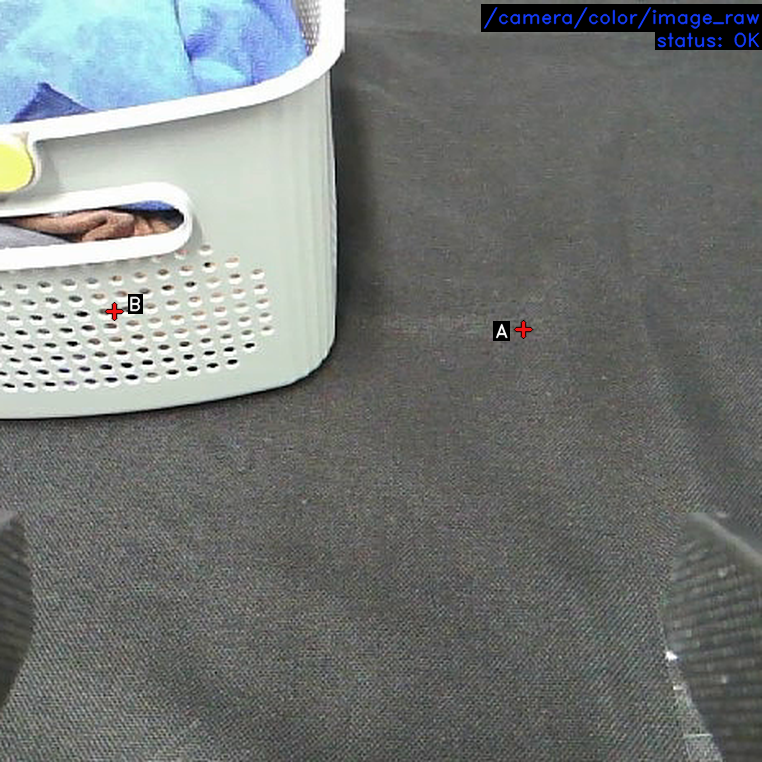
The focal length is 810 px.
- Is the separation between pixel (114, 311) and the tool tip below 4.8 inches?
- no
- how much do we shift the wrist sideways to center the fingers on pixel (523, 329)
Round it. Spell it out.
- right by four inches
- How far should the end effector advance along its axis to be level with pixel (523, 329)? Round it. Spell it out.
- fourteen inches
